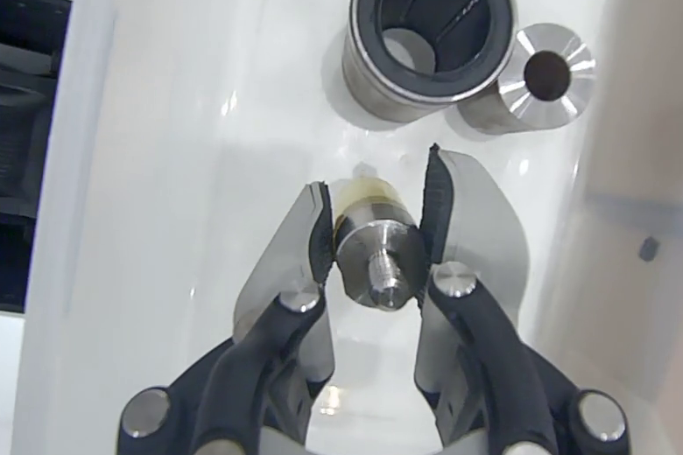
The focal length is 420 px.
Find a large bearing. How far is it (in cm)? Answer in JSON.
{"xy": [432, 10], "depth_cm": 15.9}
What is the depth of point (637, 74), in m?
0.182
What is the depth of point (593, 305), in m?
0.184
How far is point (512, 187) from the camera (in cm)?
20.7
